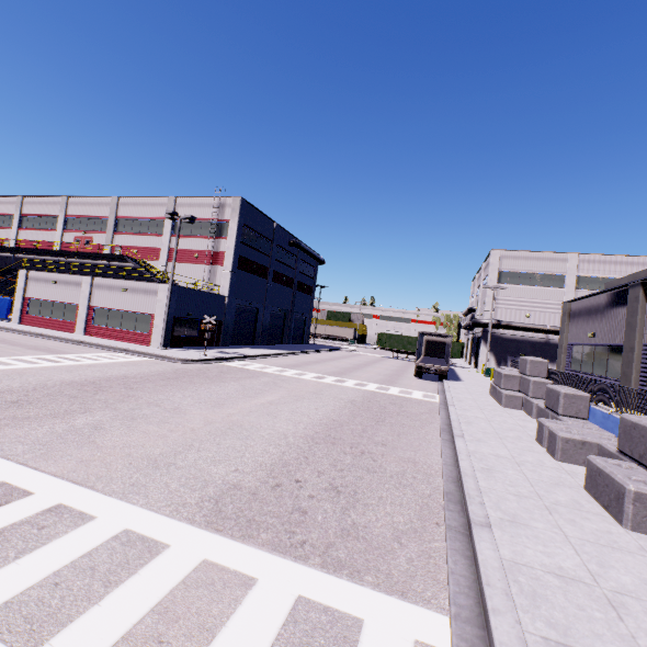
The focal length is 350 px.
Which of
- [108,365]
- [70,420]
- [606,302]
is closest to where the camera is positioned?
[70,420]

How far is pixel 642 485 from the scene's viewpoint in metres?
6.86

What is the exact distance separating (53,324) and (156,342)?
11532mm

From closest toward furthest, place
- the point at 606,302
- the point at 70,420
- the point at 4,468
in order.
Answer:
1. the point at 4,468
2. the point at 70,420
3. the point at 606,302

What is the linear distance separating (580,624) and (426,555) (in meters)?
1.98

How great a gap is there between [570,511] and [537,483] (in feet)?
4.44

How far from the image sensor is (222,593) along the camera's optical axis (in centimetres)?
434

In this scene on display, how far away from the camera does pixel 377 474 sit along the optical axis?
857 cm

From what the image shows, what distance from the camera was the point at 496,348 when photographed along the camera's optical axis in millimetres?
41817

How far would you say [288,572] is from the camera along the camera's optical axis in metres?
4.84

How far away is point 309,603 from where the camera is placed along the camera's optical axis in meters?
4.36

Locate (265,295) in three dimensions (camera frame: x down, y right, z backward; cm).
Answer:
(-338, -693, -4203)

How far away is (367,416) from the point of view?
1435cm

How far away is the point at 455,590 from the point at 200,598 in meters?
3.30

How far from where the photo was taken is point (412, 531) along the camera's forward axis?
20.6 ft

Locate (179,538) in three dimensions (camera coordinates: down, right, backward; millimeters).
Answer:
(3174, -2129, -5252)

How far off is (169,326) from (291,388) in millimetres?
14174

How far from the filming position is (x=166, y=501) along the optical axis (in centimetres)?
620

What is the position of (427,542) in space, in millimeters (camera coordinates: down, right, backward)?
(3662, 1735, -5985)

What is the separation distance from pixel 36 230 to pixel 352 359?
4236 centimetres

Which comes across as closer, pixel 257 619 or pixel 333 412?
pixel 257 619

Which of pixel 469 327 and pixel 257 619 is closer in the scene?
pixel 257 619

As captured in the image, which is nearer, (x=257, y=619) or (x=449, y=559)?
(x=257, y=619)
